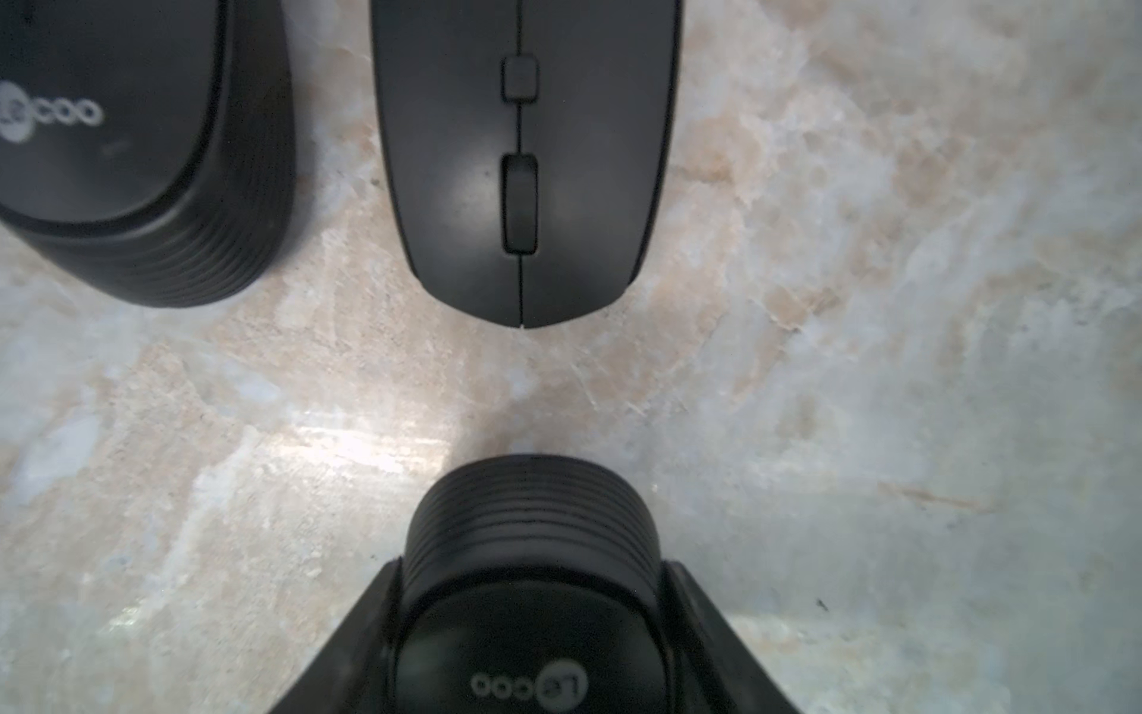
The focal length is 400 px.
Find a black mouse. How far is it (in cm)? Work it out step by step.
Position in the image: (525, 93)
Opposite edges: (386, 163), (665, 163)
Span in the image = 665 − 386 = 279 px
True span ≈ 5.6 cm
Depth = focal length × true span ÷ span in the image = 400 × 5.6 ÷ 279 = 8.0 cm
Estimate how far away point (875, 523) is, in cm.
11.1
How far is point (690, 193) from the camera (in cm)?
9.9
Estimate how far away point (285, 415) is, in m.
0.11
